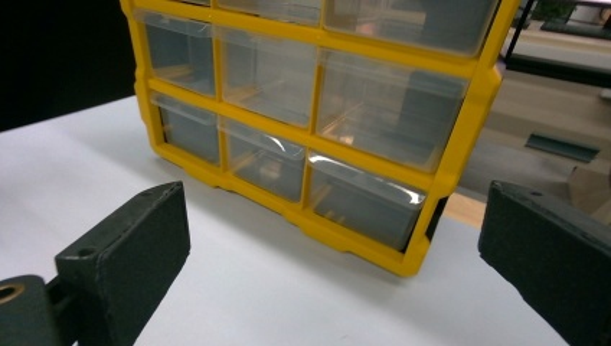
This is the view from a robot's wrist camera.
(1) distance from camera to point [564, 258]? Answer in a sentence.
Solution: Relative to the camera, point [564, 258] sits at a depth of 6.8 cm.
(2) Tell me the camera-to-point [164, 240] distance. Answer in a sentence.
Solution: The range from the camera to point [164, 240] is 8.1 cm.
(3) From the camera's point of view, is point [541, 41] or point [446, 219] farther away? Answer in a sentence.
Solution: Depth comparison of point [446, 219] and point [541, 41]: the farther is point [541, 41].
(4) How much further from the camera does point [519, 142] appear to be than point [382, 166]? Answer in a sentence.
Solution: The depth of point [519, 142] exceeds that of point [382, 166] by 96.6 cm.
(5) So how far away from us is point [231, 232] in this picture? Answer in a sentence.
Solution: Point [231, 232] appears at a camera distance of 35.0 cm.
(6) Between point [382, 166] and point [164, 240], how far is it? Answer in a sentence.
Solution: The segment joining point [164, 240] and point [382, 166] has a length of 21.7 cm.
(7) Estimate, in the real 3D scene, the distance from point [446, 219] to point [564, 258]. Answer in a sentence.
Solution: The vector from point [446, 219] to point [564, 258] has a length of 35.6 cm.
